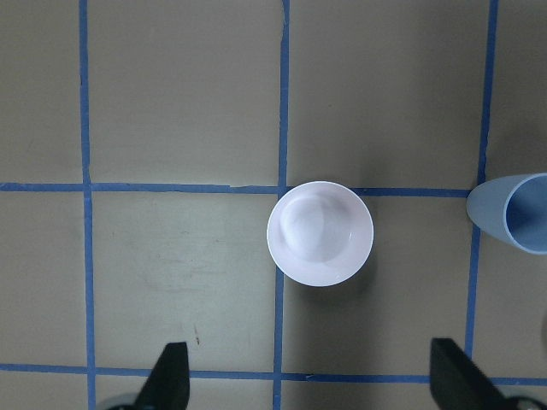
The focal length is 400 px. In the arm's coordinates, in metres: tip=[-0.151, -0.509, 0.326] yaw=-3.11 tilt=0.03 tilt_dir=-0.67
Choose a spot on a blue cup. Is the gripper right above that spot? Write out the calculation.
Blue cup: at (515, 224)
Spot straight below the gripper: (292, 229)
Gap right in the picture ≈ 0.266 m
Gap up in the picture ≈ 0.008 m
Picture right, in the arm's axes = (cos(yaw), sin(yaw)) = (cos(-3.11), sin(-3.11)) = (-1.000, -0.032)
Picture up, in the arm's axes = (-sin(yaw), cos(yaw)) = (0.032, -1.000)
Move = gap right × picture right + gap up × picture up = 0.266 × (-1.000, -0.032) + 0.008 × (0.032, -1.000) = (-0.266, -0.017) m
New position = tip + move = (-0.151, -0.509) + (-0.266, -0.017) = (-0.417, -0.526) m
Length of the move = √((-0.266)² + (-0.017)²) = 0.267 m
Lined up (within 0.02 m)? 0.267 ≥ 0.02, so no
